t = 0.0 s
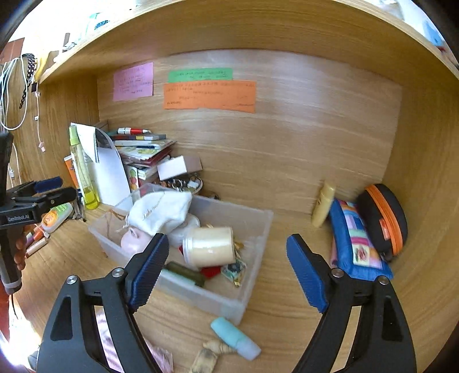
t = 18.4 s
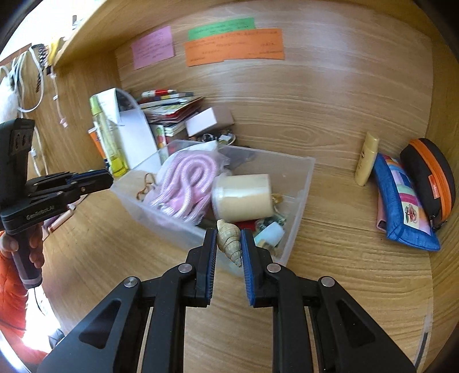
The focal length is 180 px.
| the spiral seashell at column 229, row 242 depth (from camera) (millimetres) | 112 |
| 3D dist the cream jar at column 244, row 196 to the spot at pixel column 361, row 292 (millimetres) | 186 |
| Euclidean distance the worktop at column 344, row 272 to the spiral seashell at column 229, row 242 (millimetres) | 161 |
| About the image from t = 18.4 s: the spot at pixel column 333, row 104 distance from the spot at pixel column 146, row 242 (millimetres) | 385 |
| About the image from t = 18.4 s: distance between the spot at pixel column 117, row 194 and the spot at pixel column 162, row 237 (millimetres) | 89 |
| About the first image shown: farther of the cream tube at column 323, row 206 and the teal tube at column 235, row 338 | cream tube |
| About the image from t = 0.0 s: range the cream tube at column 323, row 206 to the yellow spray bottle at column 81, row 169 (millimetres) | 538 |
